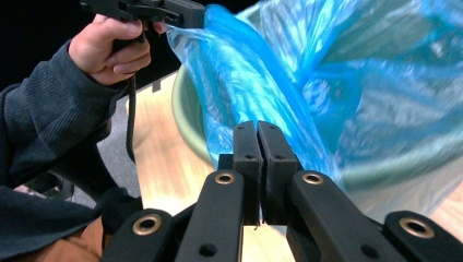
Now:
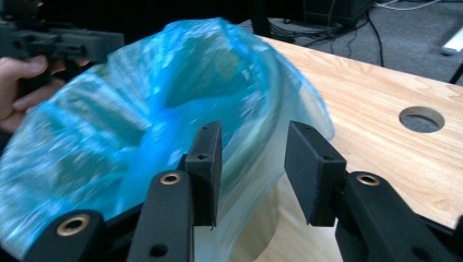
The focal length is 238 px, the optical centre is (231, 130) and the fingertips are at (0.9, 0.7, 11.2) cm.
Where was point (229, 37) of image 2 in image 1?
[431, 2]
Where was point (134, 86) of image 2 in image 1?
[288, 39]
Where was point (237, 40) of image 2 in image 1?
[446, 7]
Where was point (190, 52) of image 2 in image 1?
[369, 13]
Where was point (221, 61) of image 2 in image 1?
[404, 28]
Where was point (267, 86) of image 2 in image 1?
out of view
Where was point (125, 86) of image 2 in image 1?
[276, 36]
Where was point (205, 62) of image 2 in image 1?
[383, 26]
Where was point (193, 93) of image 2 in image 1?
[352, 58]
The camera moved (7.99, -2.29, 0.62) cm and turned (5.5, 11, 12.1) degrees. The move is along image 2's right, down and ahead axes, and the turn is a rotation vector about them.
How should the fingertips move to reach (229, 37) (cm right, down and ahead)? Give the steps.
Match in image 1: (431, 2)
Lens distortion: small
Corrected for the turn = (431, 2) rotated by (-5.5, -11, -12.1) degrees = (334, 14)
Disparity in x = 334 − 229 = 105 px
Pixels from centre = 334 − 231 = 103 px
Depth = (focal length × move right − pixels from centre × move ahead) / disparity = (238 × 7.99 − 103 × 0.62) / 105 = (1901.62 − 63.86) / 105 = 1837.76 / 105 = 17.5 cm
Right of the camera = (x − centre x) × depth / focal length = (229 − 231) × 17.5 / 238 = -0.1 cm
Down from the camera = (y − centre y) × depth / focal length = (37 − 130) × 17.5 / 238 = -6.8 cm
From the fingertips = (right, down, depth) − fingertips = (-0.1, -6.8, 17.5) − (0.9, 0.7, 11.2) = (-1.0, -7.5, 6.3) cm
Would the fingertips close on that exact spot? no
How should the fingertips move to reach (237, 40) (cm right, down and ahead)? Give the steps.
Match in image 1: (446, 7)
Lens distortion: small
Corrected for the turn = (446, 7) rotated by (-5.5, -11, -12.1) degrees = (346, 17)
Disparity in x = 346 − 237 = 109 px
Pixels from centre = 346 − 231 = 115 px
Depth = (focal length × move right − pixels from centre × move ahead) / disparity = (238 × 7.99 − 115 × 0.62) / 109 = (1901.62 − 71.3) / 109 = 1830.32 / 109 = 16.8 cm
Right of the camera = (x − centre x) × depth / focal length = (237 − 231) × 16.8 / 238 = 0.4 cm
Down from the camera = (y − centre y) × depth / focal length = (40 − 130) × 16.8 / 238 = -6.4 cm
From the fingertips = (right, down, depth) − fingertips = (0.4, -6.4, 16.8) − (0.9, 0.7, 11.2) = (-0.5, -7.1, 5.6) cm
Would the fingertips close on that exact spot? no
